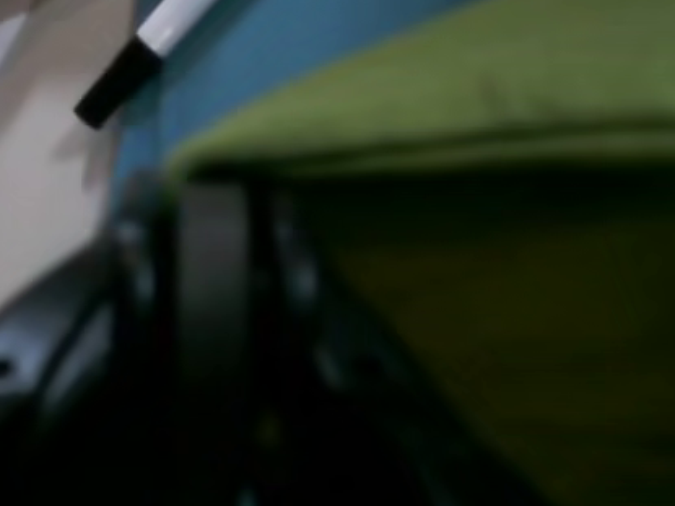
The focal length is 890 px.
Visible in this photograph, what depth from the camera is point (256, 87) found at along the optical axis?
32.8 cm

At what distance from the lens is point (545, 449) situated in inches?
7.42

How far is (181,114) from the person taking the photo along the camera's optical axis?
1.134ft

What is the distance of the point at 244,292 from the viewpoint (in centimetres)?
9.9

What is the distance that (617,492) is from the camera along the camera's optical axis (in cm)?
19.0

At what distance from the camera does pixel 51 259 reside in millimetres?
357

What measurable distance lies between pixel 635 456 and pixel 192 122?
0.696 feet

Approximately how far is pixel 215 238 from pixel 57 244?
27.6cm

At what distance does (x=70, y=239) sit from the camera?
0.354 m

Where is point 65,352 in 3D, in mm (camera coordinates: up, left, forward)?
(-10, 27, 84)

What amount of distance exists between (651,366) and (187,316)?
4.48 inches

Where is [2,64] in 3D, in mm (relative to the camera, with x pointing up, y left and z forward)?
(97, 172, 439)

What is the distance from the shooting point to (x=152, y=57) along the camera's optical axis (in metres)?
0.356

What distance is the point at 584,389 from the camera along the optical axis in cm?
18.3

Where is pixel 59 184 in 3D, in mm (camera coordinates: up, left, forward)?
(30, 121, 372)
